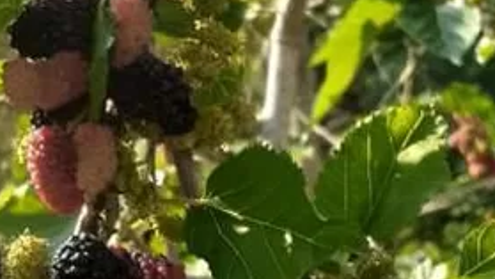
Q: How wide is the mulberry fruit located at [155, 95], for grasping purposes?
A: About 0.015 meters.
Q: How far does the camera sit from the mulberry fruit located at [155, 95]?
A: About 0.398 meters.
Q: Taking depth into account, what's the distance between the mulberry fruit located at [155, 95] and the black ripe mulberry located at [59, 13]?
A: About 0.027 meters.
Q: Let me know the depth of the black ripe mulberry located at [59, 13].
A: About 0.394 meters.
